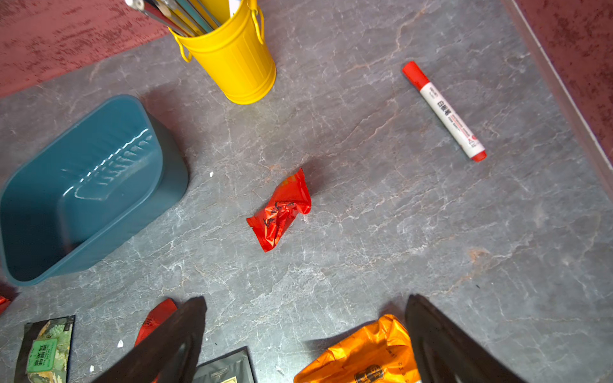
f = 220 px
What translation, sideways and vertical only, points the jaws at the red-capped white marker?
The move is 169mm to the right and 50mm up.

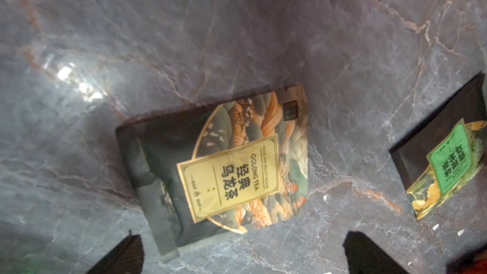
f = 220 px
What translation, sideways and vertical only, points the jaws at the tan-label tea bag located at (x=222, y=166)?
The move is 11mm to the left and 19mm up.

